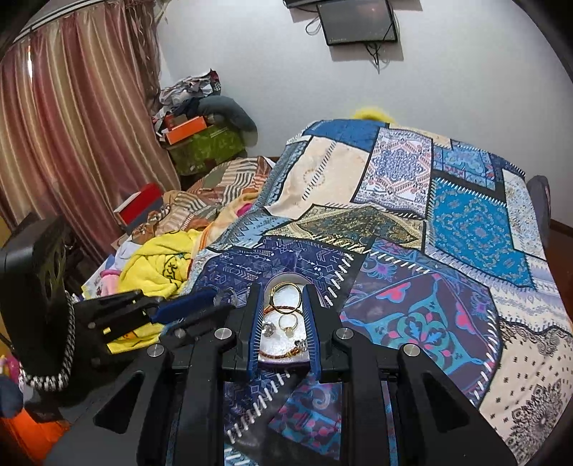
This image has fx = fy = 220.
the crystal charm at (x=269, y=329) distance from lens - 209 mm
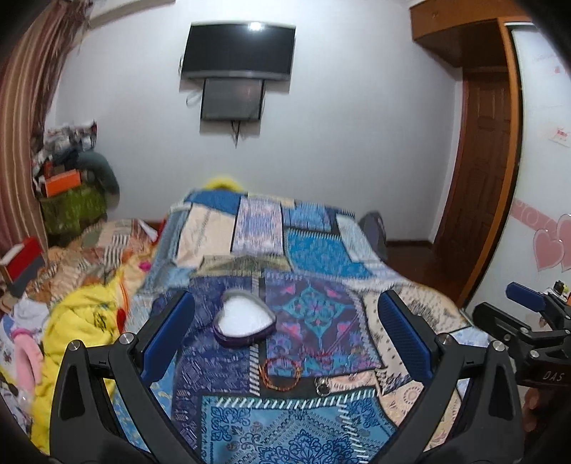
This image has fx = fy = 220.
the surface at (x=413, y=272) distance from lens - 1646 mm
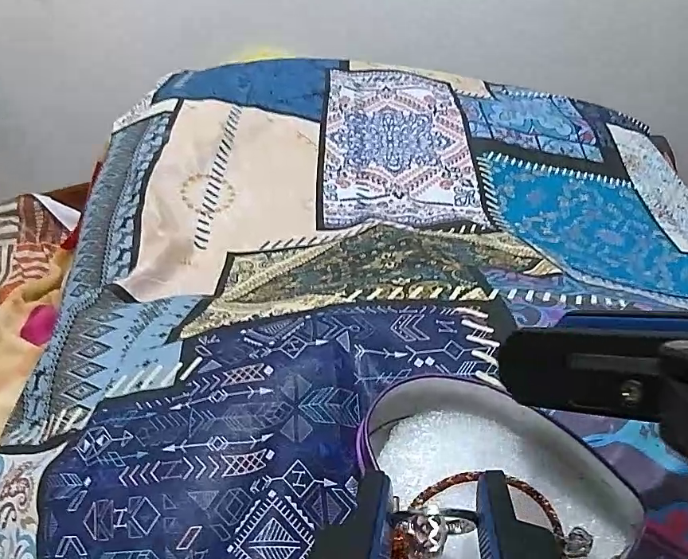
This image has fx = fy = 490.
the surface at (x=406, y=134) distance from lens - 568 mm
